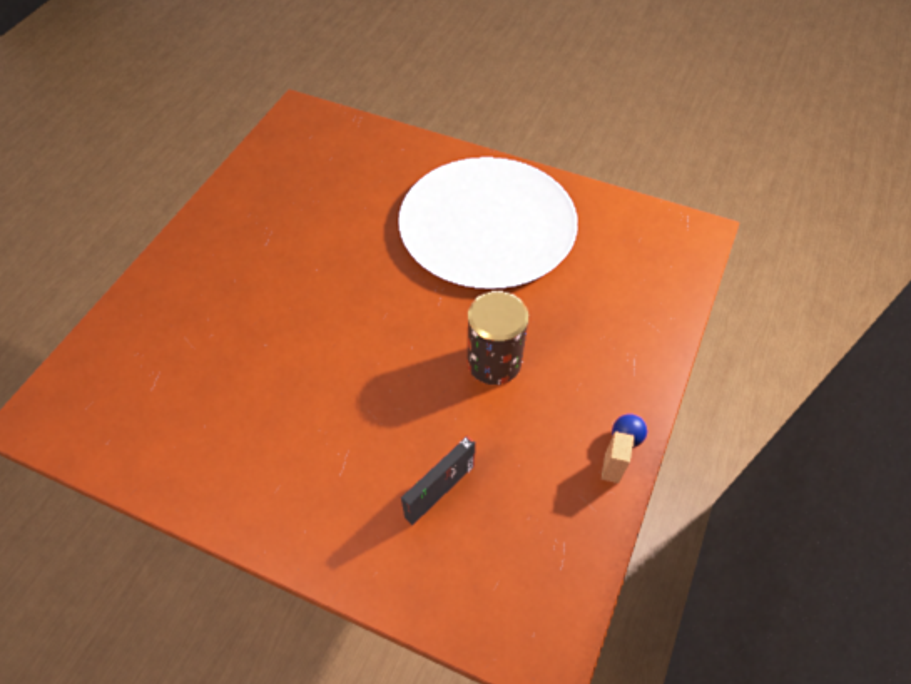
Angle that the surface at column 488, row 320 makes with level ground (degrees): 0 deg
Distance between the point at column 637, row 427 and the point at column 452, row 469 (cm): 23.3 centimetres
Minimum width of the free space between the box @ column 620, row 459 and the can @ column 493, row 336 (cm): 15.5 centimetres
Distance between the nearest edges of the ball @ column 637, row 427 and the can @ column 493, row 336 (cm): 14.2 centimetres
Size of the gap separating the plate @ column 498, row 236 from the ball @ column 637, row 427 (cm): 24.6 centimetres
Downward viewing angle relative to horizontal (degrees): 55 deg
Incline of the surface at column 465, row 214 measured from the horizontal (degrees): 0 deg
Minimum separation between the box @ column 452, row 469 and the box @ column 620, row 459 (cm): 15.6 centimetres
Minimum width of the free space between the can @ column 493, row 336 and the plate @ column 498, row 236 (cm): 7.9 centimetres
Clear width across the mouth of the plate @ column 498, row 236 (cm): 26.4 centimetres
